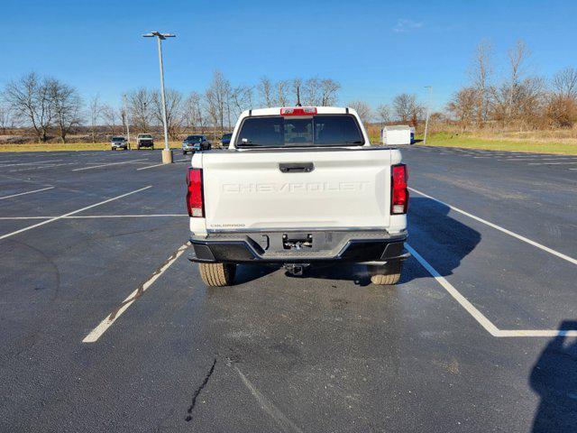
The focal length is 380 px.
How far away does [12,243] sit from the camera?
6.57 metres

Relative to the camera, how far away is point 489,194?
36.3 feet

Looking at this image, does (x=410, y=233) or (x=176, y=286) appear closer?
(x=176, y=286)

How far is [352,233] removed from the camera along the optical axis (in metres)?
3.43

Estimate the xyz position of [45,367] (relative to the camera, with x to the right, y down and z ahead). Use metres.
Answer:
(-1.91, 1.19, 2.97)

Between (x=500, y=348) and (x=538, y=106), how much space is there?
71.2 m

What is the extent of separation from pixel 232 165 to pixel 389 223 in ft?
4.95

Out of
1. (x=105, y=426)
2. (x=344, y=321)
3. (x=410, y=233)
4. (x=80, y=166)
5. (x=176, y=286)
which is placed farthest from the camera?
(x=80, y=166)

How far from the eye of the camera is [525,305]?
12.9 ft

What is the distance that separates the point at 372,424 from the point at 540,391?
1.25 metres

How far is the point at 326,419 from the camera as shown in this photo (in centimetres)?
237

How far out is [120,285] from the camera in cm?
461

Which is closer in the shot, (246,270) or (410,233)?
(246,270)

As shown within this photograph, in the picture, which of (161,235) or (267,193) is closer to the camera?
(267,193)

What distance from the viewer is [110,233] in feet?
23.4

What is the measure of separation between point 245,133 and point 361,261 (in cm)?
238

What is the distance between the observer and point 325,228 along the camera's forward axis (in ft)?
11.3

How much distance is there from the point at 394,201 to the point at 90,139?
88759 mm

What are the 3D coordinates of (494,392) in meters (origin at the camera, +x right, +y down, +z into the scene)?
(1.42, 1.21, 2.60)

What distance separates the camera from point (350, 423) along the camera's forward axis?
7.66ft

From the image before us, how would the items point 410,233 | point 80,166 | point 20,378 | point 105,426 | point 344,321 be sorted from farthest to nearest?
1. point 80,166
2. point 410,233
3. point 344,321
4. point 20,378
5. point 105,426

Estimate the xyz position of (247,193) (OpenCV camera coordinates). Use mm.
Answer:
(-368, -206, 3387)

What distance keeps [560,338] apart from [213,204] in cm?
325
